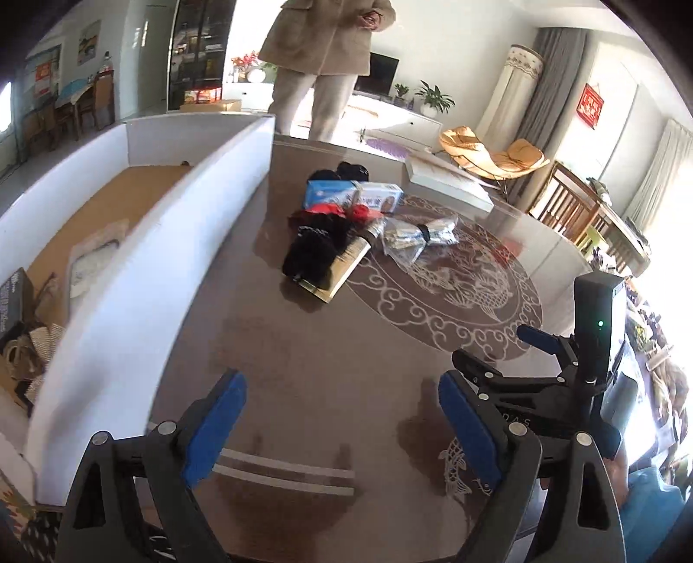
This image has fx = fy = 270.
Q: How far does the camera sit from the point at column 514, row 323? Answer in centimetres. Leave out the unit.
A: 29.8
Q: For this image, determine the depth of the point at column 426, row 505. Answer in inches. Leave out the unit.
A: 5.9
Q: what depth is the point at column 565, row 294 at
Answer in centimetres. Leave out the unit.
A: 39.4
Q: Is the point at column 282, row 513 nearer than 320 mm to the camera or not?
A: Yes
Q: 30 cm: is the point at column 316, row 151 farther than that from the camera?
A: Yes
